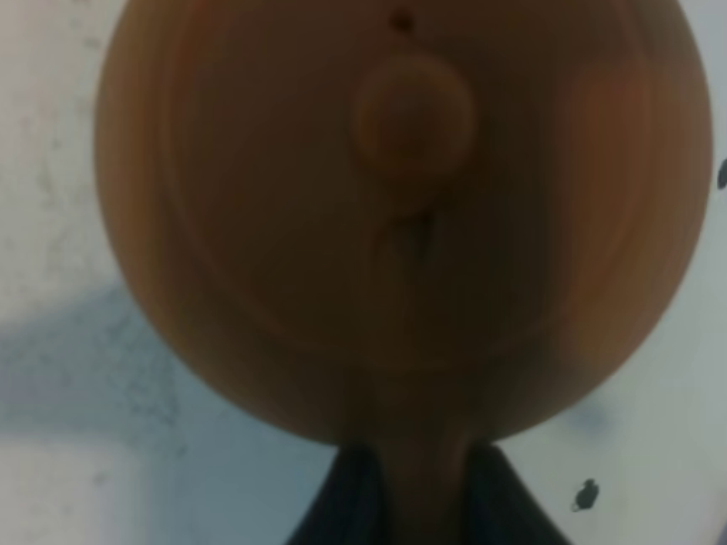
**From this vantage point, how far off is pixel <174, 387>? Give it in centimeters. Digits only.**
19.8

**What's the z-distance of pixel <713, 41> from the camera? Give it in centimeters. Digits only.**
24.9

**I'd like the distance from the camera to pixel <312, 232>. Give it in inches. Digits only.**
5.1

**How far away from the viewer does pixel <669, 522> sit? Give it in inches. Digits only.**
11.4

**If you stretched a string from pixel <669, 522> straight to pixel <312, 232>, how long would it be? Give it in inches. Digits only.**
8.4

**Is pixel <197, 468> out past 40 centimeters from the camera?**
Nope.

